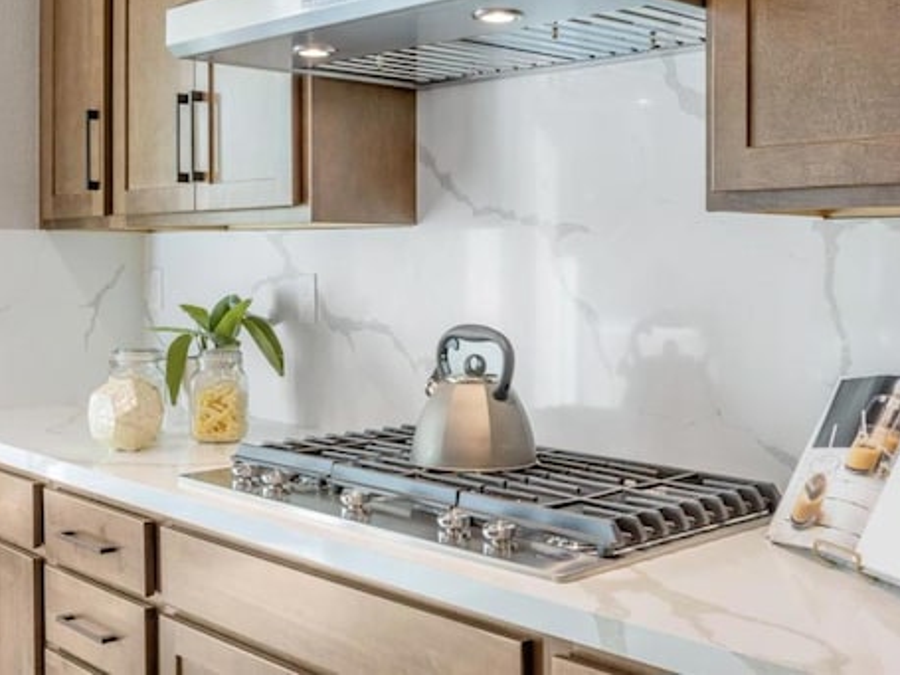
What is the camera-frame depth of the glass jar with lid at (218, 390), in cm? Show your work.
Opposite edges: (218, 348), (218, 444)
Actual size across the view ≈ 20.0 cm
Size in pixels = 444 − 348 = 96 px
Focal length ≈ 1160 px
Distance from the camera = focal length × actual size / size in pixels = 1160 × 20.0 / 96 = 241.7 cm
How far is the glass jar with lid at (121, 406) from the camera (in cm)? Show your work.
Opposite edges: (125, 348), (125, 452)
Actual size across the view ≈ 20.8 cm
Size in pixels = 452 − 348 = 104 px
Distance from the camera = focal length × actual size / size in pixels = 1160 × 20.8 / 104 = 232.0 cm
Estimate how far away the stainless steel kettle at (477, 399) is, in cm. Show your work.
Opposite edges: (473, 324), (473, 471)
Actual size across the view ≈ 22.7 cm
Size in pixels = 471 − 324 = 147 px
Distance from the camera = focal length × actual size / size in pixels = 1160 × 22.7 / 147 = 179.1 cm
